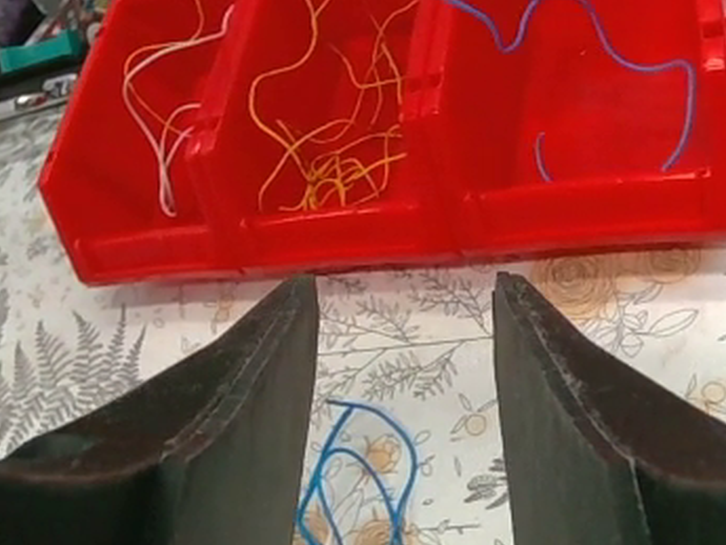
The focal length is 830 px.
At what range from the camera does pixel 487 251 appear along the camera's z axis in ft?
1.16

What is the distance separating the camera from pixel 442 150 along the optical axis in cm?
33.8

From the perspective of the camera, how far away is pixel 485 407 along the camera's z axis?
0.36m

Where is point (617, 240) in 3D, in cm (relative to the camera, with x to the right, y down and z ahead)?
(10.1, -1.3, 32.4)

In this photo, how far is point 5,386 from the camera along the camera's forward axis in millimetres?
532

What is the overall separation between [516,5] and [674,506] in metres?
0.40

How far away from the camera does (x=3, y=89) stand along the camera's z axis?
62.4 centimetres

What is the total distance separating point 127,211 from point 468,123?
243 mm

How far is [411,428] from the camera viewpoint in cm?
37.1

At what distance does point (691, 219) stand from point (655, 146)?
6.5cm

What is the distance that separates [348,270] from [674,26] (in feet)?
0.66

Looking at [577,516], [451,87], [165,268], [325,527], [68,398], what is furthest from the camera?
[68,398]

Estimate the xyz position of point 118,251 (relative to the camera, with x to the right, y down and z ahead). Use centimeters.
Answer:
(-13.4, -1.2, 46.4)

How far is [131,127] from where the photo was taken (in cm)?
50.5

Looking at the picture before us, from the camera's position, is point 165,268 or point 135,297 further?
point 135,297

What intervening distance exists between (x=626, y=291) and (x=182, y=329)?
24.7 cm

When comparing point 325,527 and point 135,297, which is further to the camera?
point 135,297

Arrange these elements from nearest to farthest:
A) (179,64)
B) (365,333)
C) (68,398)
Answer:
(365,333), (68,398), (179,64)

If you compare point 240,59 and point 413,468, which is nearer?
point 413,468

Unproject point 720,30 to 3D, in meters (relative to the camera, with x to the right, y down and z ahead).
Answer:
(0.128, -0.086, 0.281)

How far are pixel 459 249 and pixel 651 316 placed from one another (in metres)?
0.08

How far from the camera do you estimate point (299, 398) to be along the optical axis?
0.12 m

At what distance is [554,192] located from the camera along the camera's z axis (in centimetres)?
32.8
